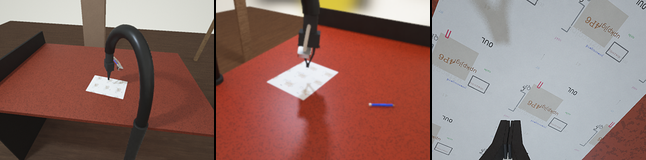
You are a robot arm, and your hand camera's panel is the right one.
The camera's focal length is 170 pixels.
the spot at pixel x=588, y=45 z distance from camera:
0.158 meters
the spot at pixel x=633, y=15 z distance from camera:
0.151 meters
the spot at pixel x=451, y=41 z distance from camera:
0.145 meters
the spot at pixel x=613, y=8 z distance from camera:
0.147 meters
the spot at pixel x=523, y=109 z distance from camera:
0.179 meters
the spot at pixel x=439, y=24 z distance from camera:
0.139 meters
